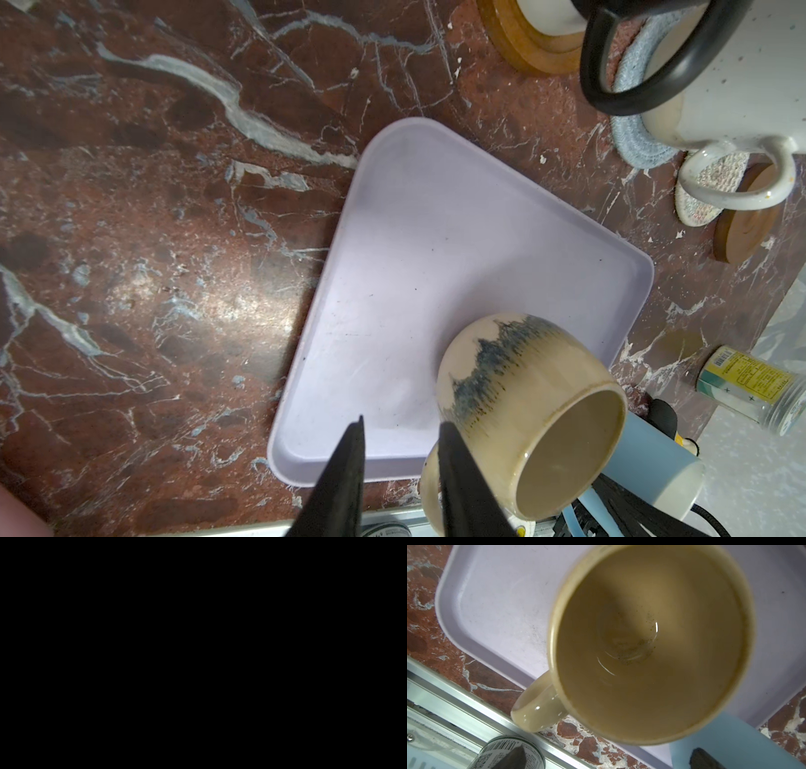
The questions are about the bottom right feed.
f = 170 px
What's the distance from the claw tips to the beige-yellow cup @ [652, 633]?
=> The beige-yellow cup @ [652, 633] is 0.09 m away.
